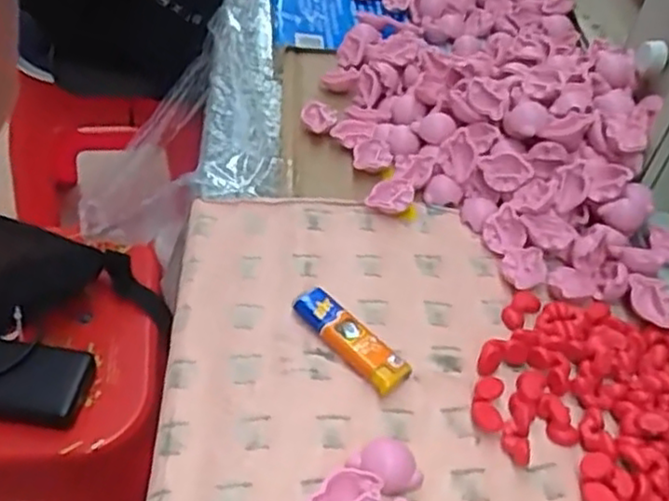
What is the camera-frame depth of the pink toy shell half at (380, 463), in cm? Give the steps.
Opposite edges: (364, 446), (420, 486)
Actual span parallel to the image plane ≈ 3.4 cm
Span in the image = √((420 − 364)² + (486 − 446)²) = 69 px
Focal length ≈ 700 px
Depth = focal length × actual span / span in the image = 700 × 3.4 / 69 = 34.5 cm
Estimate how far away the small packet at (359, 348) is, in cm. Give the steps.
Opposite edges: (302, 293), (399, 385)
Actual span parallel to the image plane ≈ 7.7 cm
Span in the image = √((399 − 302)² + (385 − 293)²) = 134 px
Depth = focal length × actual span / span in the image = 700 × 7.7 / 134 = 40.2 cm
